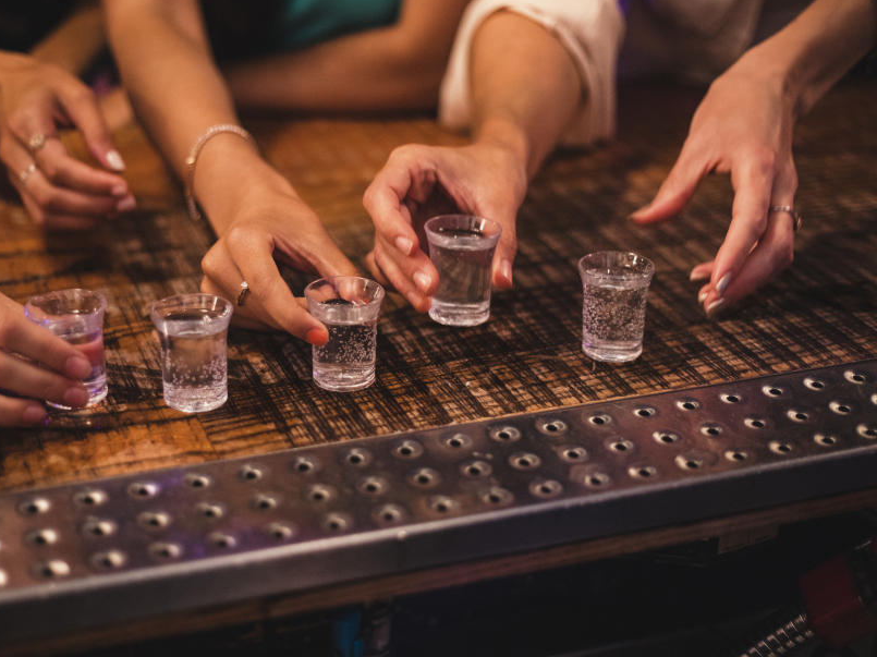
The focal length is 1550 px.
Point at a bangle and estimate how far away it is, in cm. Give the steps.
Position in the image: (195, 159)
Opposite edges: (187, 213), (224, 124)
Span in pixels = sqrt((224 - 187)**2 + (213 - 124)**2) = 96 px
True span ~ 5.8 cm
Distance = focal length * true span / span in pixels = 1550 * 5.8 / 96 = 93.6 cm
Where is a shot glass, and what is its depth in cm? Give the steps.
Position in the image: (193, 350)
Opposite edges: (191, 294), (196, 412)
Span in pixels = sqrt((196 - 191)**2 + (412 - 294)**2) = 118 px
True span ~ 5.5 cm
Distance = focal length * true span / span in pixels = 1550 * 5.5 / 118 = 72.2 cm
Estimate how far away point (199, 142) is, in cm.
93.2
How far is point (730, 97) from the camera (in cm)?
87.5
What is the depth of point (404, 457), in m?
0.69
